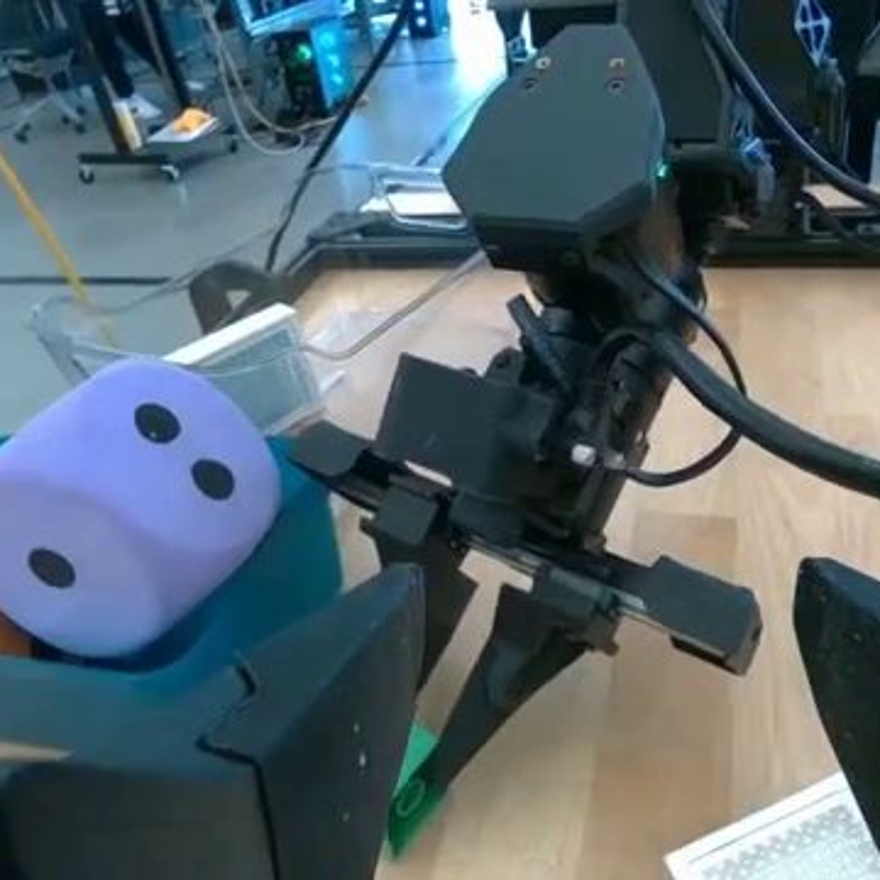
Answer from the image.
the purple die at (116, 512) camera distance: 24.6 centimeters
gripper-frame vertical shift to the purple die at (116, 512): down by 4.7 centimeters
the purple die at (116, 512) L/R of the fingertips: left
